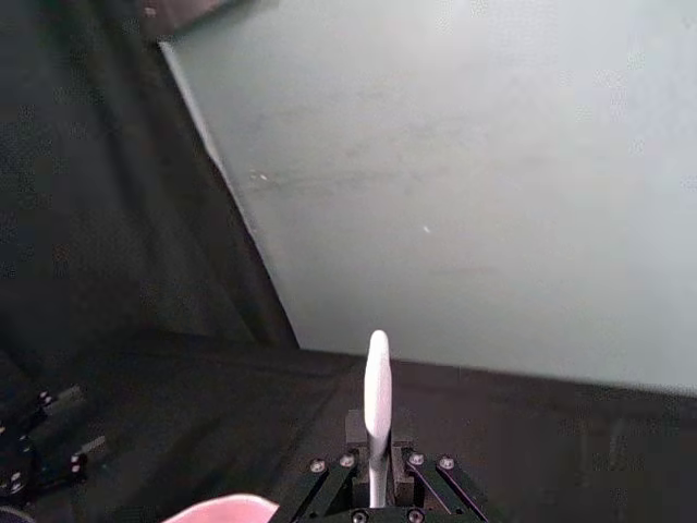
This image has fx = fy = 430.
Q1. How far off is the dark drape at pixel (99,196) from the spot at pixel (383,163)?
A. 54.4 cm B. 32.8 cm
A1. A

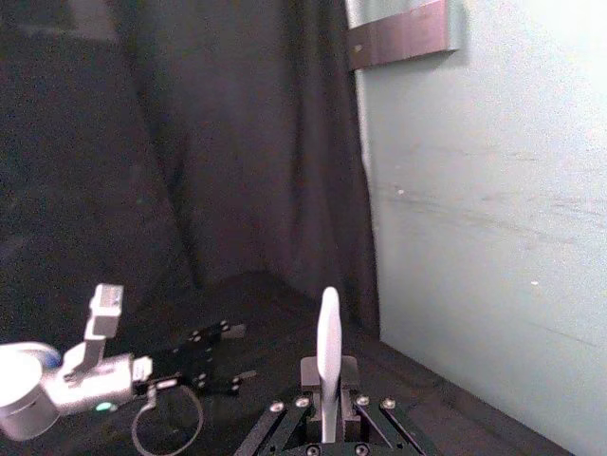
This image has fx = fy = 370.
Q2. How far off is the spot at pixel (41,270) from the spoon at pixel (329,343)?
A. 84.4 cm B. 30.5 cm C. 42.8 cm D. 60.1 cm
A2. A

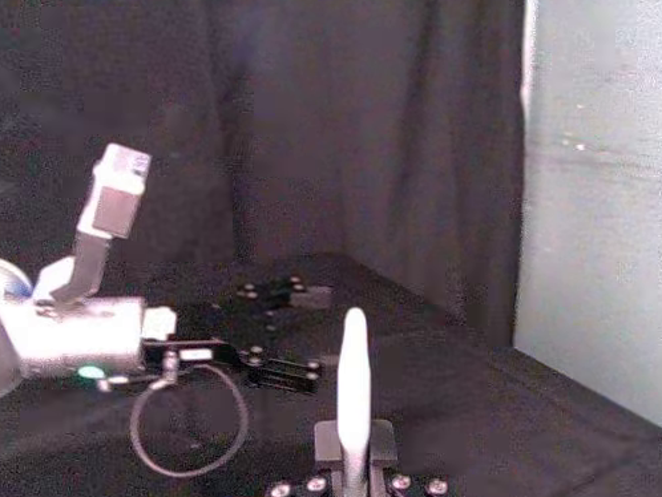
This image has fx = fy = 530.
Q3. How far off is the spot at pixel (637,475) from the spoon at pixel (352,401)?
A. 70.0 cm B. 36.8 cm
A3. B

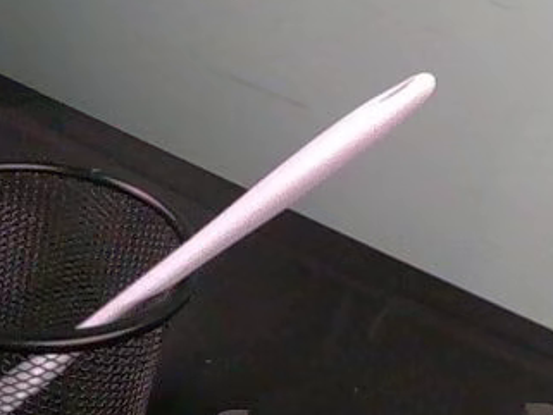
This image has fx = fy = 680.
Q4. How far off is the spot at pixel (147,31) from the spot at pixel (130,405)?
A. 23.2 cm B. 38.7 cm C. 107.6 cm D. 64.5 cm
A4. D

